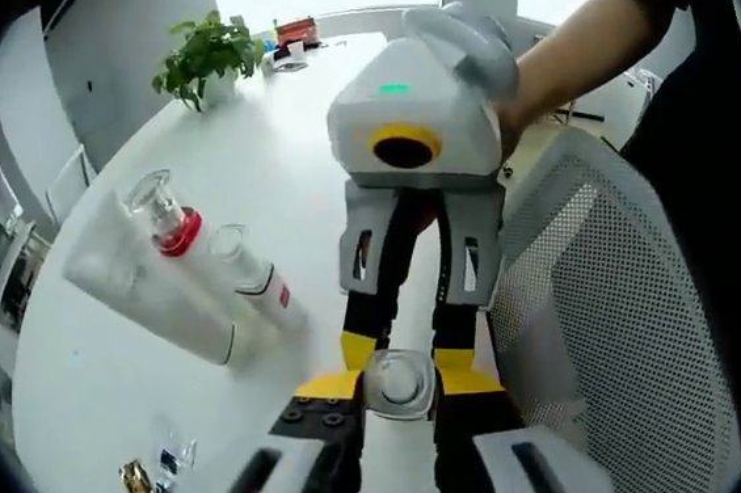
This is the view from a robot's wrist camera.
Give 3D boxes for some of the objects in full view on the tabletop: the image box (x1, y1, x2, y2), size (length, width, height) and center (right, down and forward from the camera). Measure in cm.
1. white cylindrical container: [209, 224, 307, 333]; [3.5, 3.1, 12.2]; [-8.2, 3.9, 20.5] cm

